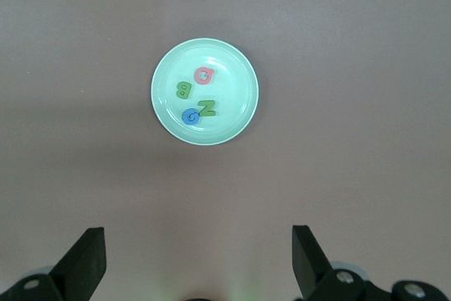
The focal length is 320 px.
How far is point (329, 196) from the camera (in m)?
0.644
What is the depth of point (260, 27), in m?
0.587
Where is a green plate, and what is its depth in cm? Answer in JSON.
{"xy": [204, 90], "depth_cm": 60.5}
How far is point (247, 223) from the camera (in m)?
0.656
